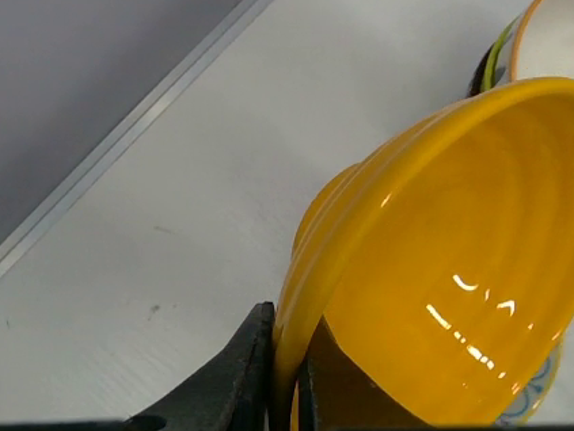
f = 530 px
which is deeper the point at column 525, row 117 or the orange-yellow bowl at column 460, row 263 the orange-yellow bowl at column 460, row 263
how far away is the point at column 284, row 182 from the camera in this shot 0.333 meters
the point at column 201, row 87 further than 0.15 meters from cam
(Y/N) Y
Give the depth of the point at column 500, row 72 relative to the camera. 0.248 meters
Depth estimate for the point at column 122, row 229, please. 0.328 meters
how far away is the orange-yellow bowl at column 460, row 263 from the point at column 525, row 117 0.055 meters
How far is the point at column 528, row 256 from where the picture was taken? 0.171 meters
